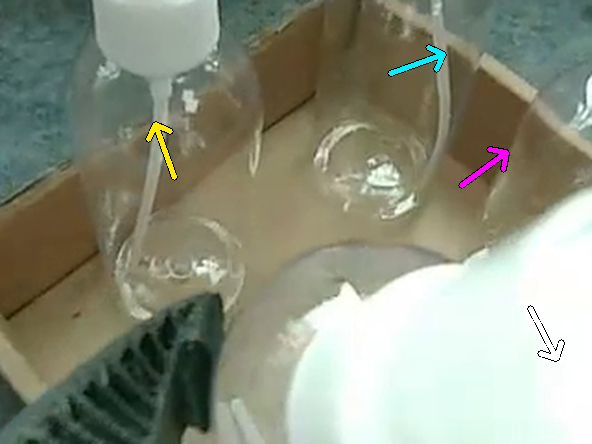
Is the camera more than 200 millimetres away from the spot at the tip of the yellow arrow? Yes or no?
No
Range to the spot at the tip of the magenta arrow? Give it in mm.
252 millimetres
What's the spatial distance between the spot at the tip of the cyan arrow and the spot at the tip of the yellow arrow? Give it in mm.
74 millimetres
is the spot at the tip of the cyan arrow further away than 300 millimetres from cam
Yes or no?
No
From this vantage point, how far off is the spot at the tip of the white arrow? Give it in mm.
53 millimetres
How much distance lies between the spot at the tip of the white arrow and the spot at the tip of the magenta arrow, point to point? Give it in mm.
208 millimetres
